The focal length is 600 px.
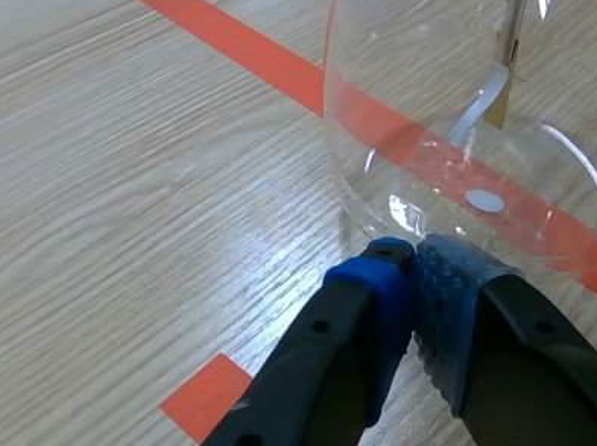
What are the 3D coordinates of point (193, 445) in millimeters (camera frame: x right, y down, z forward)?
(-24, 52, 141)

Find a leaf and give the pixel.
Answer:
(491, 106)

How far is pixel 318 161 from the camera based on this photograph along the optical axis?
0.656ft

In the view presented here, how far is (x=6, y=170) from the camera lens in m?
0.21

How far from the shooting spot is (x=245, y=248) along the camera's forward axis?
0.586 ft

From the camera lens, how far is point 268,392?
3.00 inches

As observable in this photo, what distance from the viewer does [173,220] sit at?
7.45 inches

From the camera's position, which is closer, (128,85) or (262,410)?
(262,410)

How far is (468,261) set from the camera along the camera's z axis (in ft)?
0.34

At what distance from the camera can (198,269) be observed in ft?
0.58

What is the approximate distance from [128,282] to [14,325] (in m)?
0.03

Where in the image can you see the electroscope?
[523,59]

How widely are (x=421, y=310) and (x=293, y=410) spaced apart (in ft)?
0.17

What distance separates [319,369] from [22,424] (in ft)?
0.34

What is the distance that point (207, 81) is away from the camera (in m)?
0.24

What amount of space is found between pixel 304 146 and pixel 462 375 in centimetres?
11.7

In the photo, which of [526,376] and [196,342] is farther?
[196,342]

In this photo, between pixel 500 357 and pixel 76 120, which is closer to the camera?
pixel 500 357

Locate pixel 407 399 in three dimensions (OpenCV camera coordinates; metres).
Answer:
(0.026, 0.043, 0.141)
